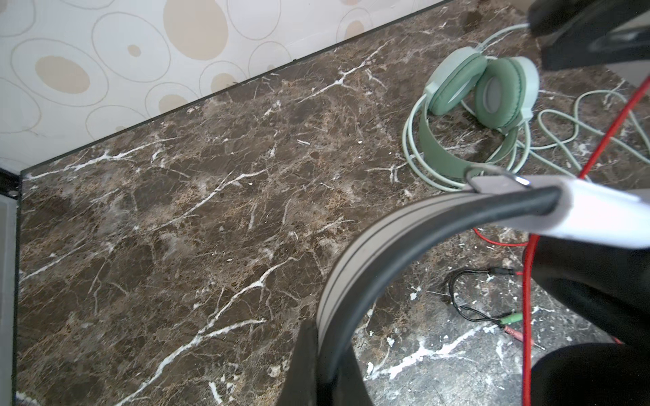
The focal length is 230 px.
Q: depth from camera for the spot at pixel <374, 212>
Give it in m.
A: Approx. 0.360 m.
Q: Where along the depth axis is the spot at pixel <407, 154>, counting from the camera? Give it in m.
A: Approx. 0.388 m.
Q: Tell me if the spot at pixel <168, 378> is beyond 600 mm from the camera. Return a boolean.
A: False
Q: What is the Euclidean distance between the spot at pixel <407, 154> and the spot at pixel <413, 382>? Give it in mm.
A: Approx. 303 mm.
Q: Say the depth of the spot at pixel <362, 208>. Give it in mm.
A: Approx. 363 mm.
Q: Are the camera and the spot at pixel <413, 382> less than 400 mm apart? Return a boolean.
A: True
